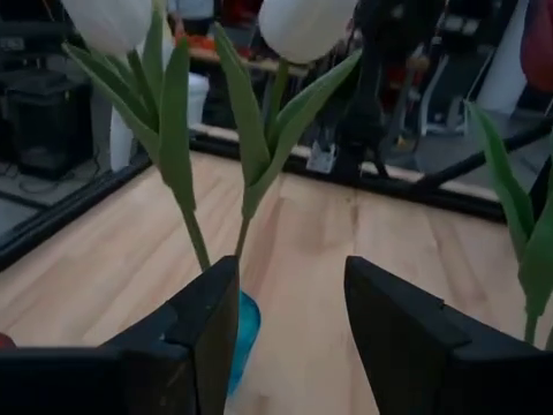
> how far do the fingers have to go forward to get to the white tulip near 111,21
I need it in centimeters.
It's 6.6 centimeters.
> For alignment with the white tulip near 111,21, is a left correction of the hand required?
Yes.
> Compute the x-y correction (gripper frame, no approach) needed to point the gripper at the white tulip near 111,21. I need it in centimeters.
You'd move 7.0 centimeters to the left and 7.6 centimeters up.
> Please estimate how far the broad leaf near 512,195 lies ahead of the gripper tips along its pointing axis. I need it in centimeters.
It's 7.9 centimeters.
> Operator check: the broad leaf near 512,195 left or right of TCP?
My answer: right.
